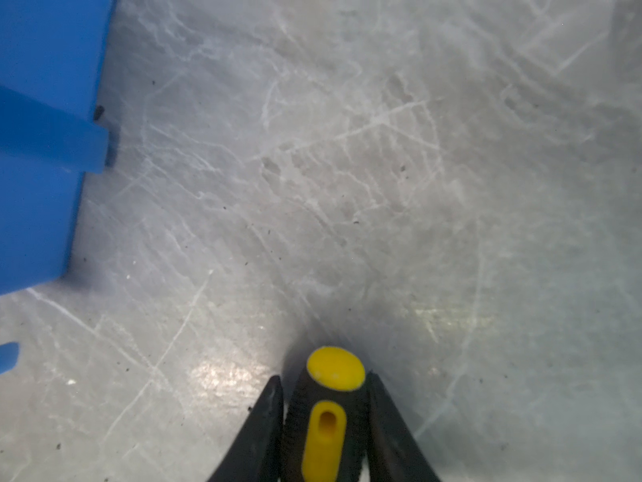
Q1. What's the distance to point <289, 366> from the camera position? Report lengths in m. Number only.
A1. 0.101

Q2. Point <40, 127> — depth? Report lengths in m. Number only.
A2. 0.077

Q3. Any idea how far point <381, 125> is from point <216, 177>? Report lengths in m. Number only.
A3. 0.061

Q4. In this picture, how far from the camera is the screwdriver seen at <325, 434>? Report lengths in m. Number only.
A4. 0.076

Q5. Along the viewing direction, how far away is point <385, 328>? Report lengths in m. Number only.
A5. 0.097

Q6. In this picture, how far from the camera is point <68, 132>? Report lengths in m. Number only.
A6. 0.084

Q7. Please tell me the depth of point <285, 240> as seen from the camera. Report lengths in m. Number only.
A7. 0.097

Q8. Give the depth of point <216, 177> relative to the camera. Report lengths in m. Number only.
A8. 0.098

